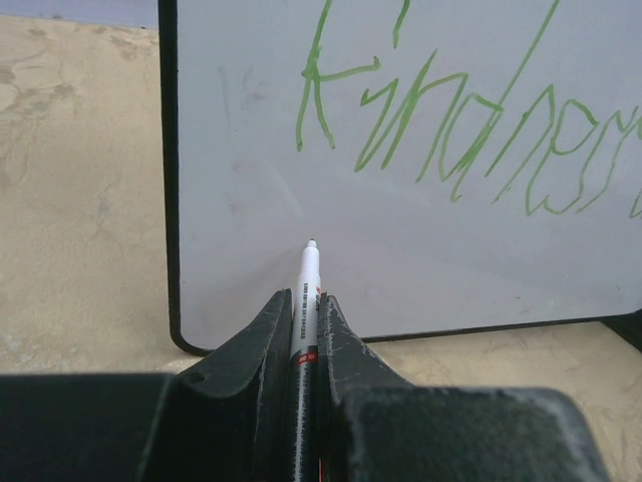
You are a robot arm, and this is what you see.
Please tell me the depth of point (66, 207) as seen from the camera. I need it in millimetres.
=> 259
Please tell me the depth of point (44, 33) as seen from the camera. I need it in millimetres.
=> 349
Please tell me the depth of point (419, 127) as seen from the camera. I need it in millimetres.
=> 189
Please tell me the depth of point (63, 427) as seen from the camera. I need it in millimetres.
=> 32
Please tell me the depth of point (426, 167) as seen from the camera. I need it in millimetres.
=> 204
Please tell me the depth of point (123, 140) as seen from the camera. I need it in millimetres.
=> 313
